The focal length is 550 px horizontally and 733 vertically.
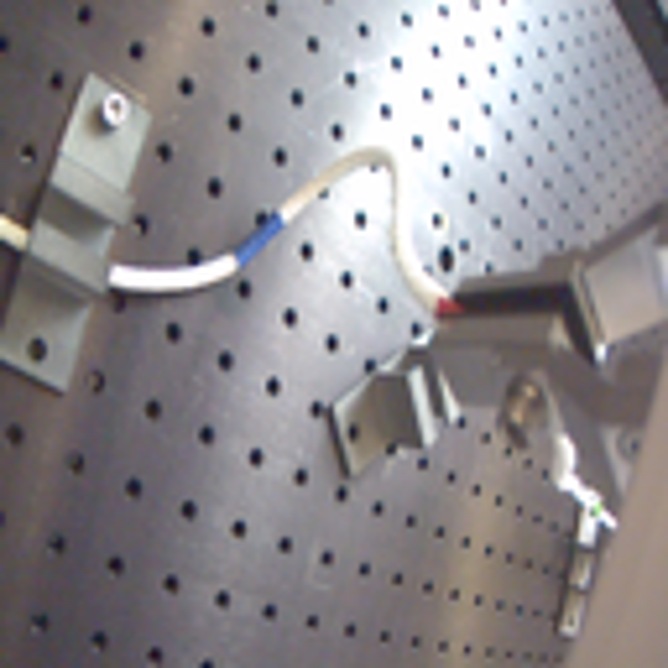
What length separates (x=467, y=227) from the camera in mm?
318

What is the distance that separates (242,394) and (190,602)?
0.236 ft

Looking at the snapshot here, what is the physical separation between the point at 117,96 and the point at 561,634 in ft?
1.35

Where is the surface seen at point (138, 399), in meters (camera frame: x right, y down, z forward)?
(-0.079, 0.018, 0.206)

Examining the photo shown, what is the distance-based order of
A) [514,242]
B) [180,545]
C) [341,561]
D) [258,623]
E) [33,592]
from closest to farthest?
[33,592] < [180,545] < [258,623] < [341,561] < [514,242]

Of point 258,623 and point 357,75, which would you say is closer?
point 258,623

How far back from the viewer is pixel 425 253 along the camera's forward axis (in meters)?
0.30

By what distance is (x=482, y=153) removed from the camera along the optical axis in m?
0.33

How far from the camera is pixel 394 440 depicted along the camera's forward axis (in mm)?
276

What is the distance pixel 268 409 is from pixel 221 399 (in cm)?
2.3

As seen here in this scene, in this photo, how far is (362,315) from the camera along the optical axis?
0.893 feet

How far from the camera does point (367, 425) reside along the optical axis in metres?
0.27

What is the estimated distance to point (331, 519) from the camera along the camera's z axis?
0.26 metres

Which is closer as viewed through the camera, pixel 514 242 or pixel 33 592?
pixel 33 592

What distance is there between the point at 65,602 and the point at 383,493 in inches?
6.33

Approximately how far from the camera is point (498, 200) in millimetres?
336

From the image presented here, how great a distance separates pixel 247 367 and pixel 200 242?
0.04 metres

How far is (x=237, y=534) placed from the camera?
240mm

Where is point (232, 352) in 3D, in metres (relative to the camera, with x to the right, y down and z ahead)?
(-0.045, 0.005, 0.231)

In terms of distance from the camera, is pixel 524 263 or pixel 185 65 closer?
pixel 185 65

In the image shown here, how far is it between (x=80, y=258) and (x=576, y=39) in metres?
0.41

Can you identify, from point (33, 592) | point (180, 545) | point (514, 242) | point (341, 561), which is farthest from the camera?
point (514, 242)

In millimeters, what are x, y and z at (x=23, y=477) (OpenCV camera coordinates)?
(-117, 39, 179)
